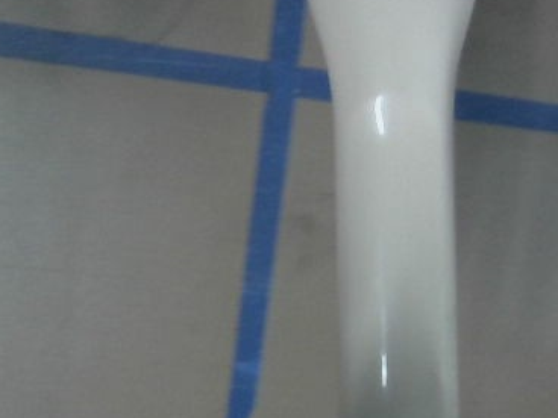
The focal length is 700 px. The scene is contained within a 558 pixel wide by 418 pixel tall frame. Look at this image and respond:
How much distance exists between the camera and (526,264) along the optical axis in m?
0.252

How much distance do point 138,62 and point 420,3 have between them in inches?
4.28

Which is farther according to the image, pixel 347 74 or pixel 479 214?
pixel 479 214

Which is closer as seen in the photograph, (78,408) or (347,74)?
(347,74)

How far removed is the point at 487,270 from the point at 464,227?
0.064 ft

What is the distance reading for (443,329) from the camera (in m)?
0.140

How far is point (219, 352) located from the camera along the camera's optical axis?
253mm

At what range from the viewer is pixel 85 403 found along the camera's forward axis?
0.837ft

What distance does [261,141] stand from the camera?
0.758ft

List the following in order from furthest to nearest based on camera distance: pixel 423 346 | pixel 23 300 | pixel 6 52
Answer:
1. pixel 23 300
2. pixel 6 52
3. pixel 423 346

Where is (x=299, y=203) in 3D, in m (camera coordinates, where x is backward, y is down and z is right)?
(-0.238, -0.002, 0.007)

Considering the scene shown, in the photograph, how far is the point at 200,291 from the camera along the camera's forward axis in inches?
9.66

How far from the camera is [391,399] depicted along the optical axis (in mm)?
137

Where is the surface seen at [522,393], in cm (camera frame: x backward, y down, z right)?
(-26.9, 7.3, 9.6)

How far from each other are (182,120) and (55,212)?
51 mm

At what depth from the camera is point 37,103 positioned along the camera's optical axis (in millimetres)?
223

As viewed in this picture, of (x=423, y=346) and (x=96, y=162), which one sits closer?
(x=423, y=346)

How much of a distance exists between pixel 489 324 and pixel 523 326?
0.046 ft

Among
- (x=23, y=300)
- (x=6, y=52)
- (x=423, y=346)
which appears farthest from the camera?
(x=23, y=300)

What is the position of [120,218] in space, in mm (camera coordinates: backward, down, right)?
(-236, 3, -51)

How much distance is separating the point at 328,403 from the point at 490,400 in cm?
6.5

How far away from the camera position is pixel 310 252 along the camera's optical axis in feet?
0.801

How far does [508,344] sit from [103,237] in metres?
0.153
